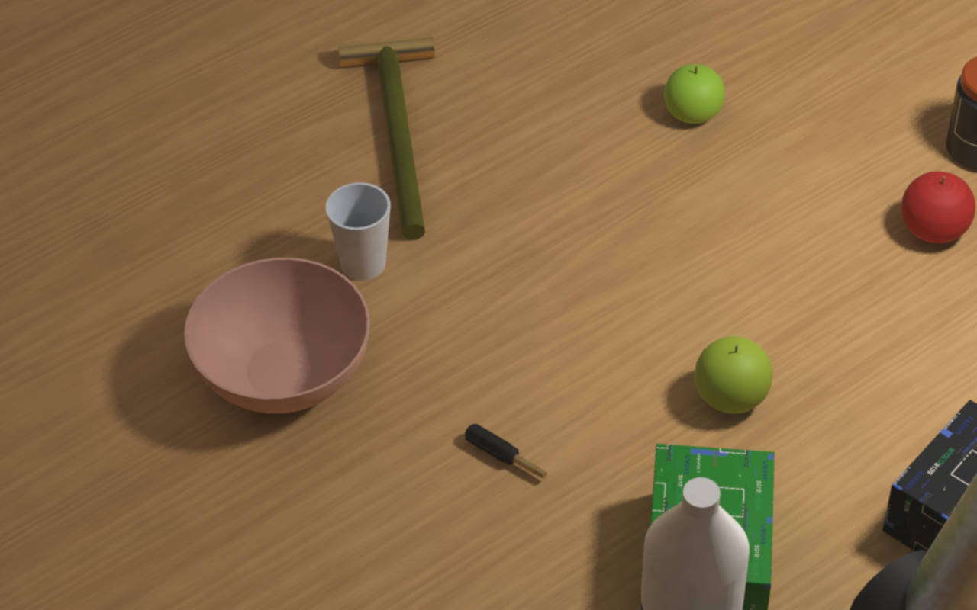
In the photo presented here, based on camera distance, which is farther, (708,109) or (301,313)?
(708,109)

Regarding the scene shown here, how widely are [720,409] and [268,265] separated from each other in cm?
48.9

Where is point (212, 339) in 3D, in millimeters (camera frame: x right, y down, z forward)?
(-283, 36, 2311)

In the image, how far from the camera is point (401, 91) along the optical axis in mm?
2558

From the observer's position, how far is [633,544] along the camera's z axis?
216.9 cm

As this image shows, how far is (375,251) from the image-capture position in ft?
7.750

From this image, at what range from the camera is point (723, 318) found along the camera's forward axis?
92.66 inches

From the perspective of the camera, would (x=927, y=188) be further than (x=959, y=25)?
No

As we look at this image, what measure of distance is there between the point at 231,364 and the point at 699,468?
1.671 feet

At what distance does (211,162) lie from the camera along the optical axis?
2518mm

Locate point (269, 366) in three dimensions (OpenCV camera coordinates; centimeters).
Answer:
(-22.5, 6.3, 231.7)

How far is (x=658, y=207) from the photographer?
2.459 metres

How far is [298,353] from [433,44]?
46.5 centimetres

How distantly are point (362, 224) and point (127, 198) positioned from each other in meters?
0.278

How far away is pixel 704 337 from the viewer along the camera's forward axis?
233.7 centimetres

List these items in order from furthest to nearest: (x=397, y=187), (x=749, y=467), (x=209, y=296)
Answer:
1. (x=397, y=187)
2. (x=209, y=296)
3. (x=749, y=467)

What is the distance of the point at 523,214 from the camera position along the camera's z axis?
8.058ft
